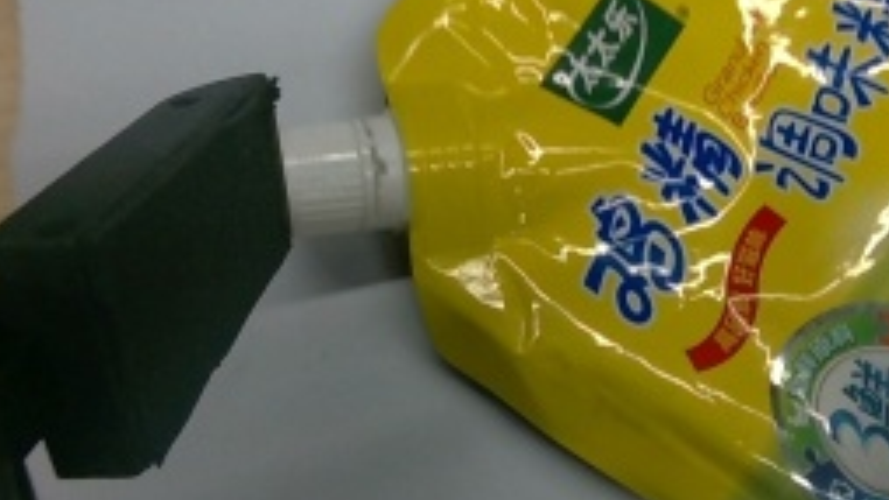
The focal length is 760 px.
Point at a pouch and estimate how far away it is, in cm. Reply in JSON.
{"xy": [659, 162], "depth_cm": 15.4}
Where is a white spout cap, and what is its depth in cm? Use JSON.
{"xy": [341, 180], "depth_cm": 13.3}
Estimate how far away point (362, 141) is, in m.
0.137
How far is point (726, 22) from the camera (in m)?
0.170
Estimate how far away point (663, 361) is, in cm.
13.6
